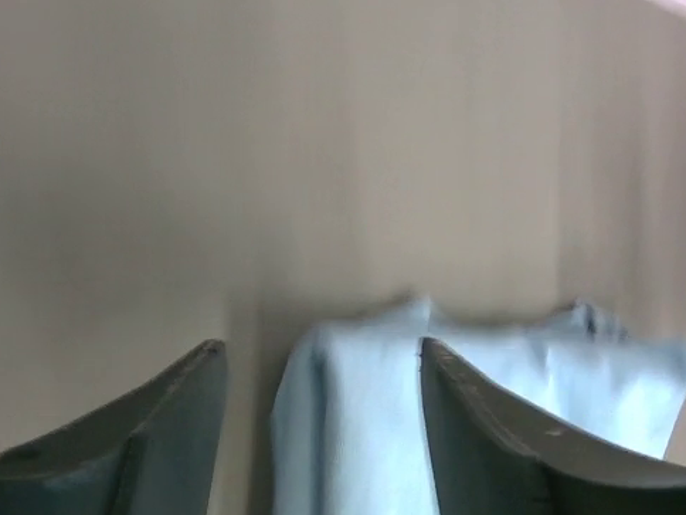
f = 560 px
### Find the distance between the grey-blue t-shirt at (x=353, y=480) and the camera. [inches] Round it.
7 inches

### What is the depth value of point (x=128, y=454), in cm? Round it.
7 centimetres

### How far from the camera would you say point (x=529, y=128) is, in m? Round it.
0.28 metres

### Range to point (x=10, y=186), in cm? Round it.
14 centimetres

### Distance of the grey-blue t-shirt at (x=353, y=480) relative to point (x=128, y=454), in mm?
117 millimetres

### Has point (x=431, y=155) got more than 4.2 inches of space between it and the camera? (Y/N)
Y

